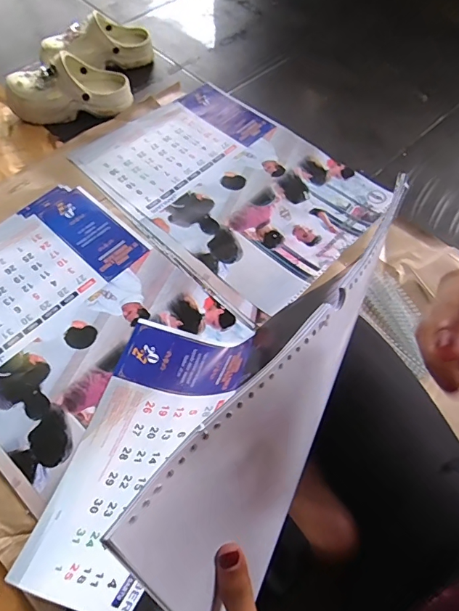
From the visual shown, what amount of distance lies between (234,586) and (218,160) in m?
0.774

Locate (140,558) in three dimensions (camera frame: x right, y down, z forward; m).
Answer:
(-0.042, 0.120, 0.196)

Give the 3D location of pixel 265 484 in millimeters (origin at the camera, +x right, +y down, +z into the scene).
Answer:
(23, 116, 269)

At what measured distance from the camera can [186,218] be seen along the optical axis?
786 millimetres

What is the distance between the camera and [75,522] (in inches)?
20.05

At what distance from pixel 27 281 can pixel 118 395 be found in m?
0.270

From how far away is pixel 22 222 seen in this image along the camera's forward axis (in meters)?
0.770

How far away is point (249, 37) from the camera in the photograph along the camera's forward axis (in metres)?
1.100

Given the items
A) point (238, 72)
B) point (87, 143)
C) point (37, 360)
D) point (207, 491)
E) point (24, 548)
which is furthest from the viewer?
point (238, 72)

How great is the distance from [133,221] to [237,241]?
0.201 m

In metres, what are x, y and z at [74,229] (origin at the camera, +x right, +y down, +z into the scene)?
(-0.287, -0.140, 0.768)

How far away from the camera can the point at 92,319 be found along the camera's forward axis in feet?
2.230

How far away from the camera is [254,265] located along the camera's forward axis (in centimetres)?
73.9

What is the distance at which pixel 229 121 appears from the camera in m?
0.934

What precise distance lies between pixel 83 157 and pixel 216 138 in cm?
28.1

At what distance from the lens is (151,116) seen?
0.926m

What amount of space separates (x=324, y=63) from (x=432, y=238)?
688mm

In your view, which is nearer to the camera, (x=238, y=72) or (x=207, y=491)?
(x=207, y=491)

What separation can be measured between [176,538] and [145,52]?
1097 millimetres

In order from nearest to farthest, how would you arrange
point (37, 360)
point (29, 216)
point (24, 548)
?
point (24, 548)
point (37, 360)
point (29, 216)

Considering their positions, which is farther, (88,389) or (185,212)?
(185,212)

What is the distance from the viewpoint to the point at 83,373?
0.635m

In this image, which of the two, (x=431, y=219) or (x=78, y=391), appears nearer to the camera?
(x=78, y=391)
